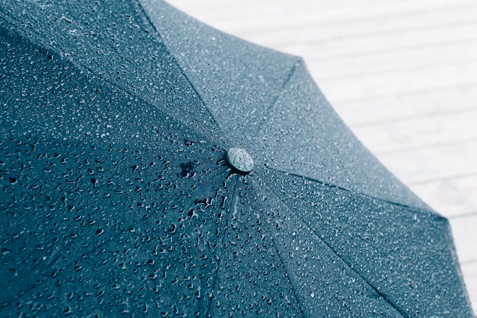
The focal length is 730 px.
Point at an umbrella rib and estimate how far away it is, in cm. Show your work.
Pixel: (356, 192)
Endpoints: (269, 168), (442, 217)
Span in the image = sqrt((442 - 269)**2 + (217 - 168)**2) = 180 px
Physical span ~ 38.0 cm
Distance = focal length * physical span / span in the image = 730 * 38.0 / 180 = 154.1 cm
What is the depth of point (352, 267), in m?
1.476
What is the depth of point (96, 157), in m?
1.325
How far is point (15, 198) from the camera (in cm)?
124.9
